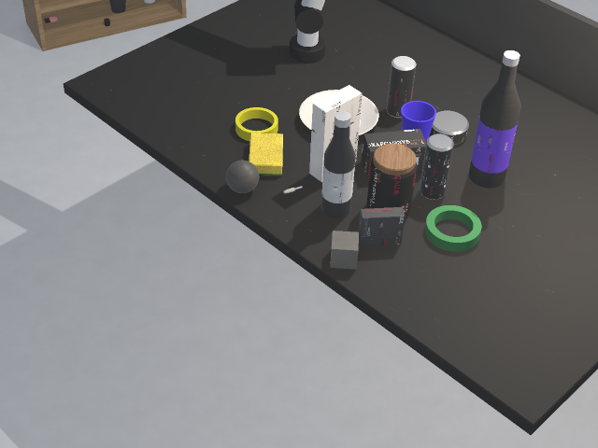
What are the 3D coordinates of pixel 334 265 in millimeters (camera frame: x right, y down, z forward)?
(66, 78, 1899)

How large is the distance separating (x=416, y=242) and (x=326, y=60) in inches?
25.18

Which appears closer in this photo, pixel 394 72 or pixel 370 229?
pixel 370 229

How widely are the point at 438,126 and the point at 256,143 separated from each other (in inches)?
15.58

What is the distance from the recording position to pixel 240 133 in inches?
85.70

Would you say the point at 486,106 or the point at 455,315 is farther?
the point at 486,106

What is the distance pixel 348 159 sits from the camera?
190.9 cm

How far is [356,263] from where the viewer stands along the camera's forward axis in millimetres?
1892

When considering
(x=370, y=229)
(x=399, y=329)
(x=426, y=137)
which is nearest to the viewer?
(x=399, y=329)

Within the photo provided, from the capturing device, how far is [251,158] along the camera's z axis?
2084 millimetres

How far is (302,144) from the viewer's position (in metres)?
2.173

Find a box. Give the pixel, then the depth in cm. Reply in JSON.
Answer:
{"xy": [380, 226], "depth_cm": 191.7}

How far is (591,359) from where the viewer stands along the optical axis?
5.769 ft

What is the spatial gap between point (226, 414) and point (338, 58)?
0.903 metres

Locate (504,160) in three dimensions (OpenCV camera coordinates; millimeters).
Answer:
(414, -129, 2041)

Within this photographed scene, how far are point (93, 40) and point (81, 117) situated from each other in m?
0.454

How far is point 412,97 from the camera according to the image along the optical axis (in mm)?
2309

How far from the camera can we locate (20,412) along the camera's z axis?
244.4cm
